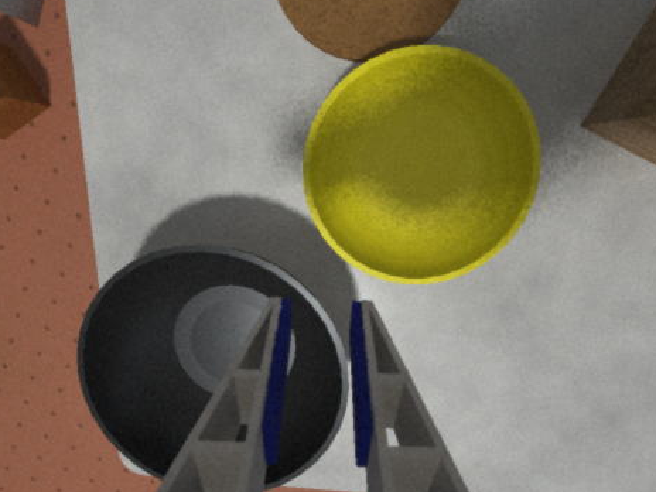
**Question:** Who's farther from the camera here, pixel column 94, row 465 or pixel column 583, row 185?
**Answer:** Pixel column 94, row 465.

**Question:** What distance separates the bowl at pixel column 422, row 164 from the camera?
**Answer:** 18.2 centimetres.

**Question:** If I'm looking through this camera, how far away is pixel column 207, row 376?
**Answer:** 21.3 centimetres.

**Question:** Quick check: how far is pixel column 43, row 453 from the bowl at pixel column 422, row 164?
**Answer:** 28.4 centimetres.

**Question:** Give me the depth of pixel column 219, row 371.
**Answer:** 21.2 centimetres.

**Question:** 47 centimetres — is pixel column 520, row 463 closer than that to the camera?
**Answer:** Yes.

